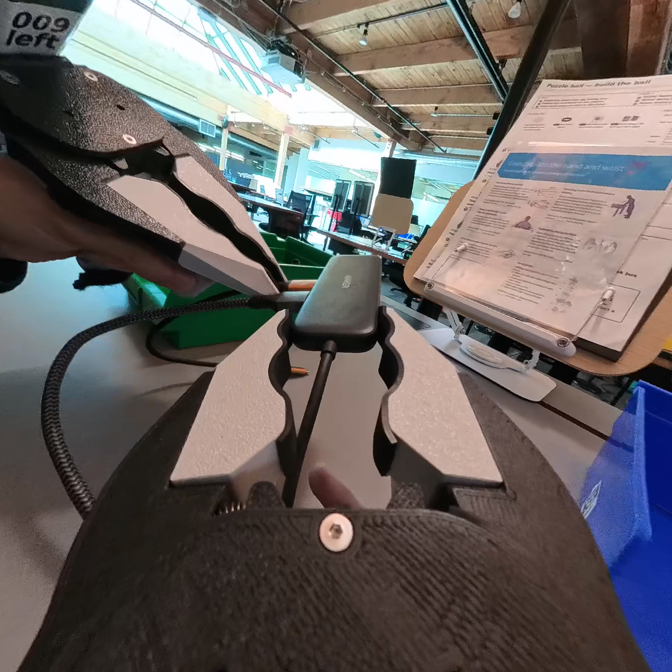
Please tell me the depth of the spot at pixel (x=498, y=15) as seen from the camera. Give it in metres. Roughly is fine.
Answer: Around 3.36 m.
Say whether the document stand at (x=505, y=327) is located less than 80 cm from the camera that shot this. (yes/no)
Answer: yes
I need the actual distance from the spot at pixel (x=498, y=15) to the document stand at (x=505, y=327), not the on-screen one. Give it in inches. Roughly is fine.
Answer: Just about 202 in.
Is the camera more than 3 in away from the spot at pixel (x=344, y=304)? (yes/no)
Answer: yes
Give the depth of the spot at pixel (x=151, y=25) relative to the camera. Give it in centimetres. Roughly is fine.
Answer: Depth: 448 cm.
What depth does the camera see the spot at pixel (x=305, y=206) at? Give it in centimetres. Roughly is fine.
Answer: It's about 417 cm away.
